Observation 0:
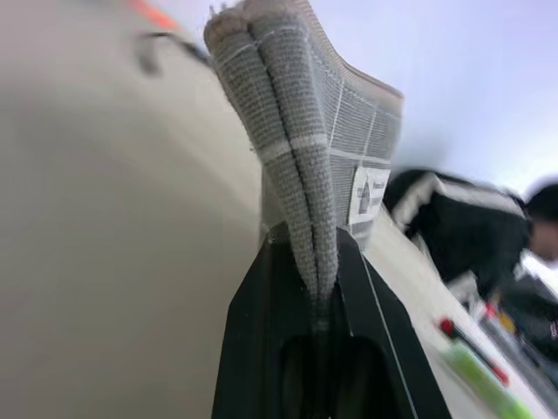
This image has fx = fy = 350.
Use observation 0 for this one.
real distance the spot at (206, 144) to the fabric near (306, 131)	19 centimeters
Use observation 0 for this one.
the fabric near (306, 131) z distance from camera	6 centimeters
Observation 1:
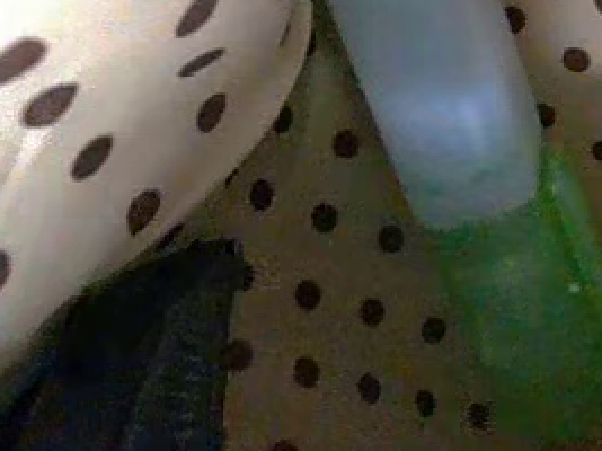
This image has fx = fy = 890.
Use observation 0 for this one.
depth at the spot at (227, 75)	6 centimeters
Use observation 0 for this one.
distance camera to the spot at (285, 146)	6 centimeters
